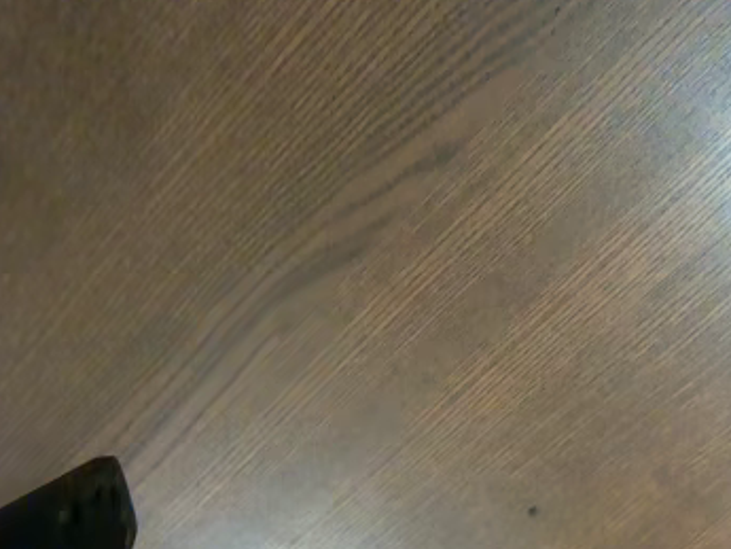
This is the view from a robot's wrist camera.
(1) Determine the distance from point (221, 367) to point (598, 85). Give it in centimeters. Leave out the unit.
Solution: 18.5
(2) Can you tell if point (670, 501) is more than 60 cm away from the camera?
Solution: No
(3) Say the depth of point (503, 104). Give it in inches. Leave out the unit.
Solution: 9.5
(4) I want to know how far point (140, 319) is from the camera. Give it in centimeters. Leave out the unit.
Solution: 28.5
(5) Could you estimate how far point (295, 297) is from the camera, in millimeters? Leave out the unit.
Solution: 277
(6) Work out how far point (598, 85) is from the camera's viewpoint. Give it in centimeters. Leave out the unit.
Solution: 23.5
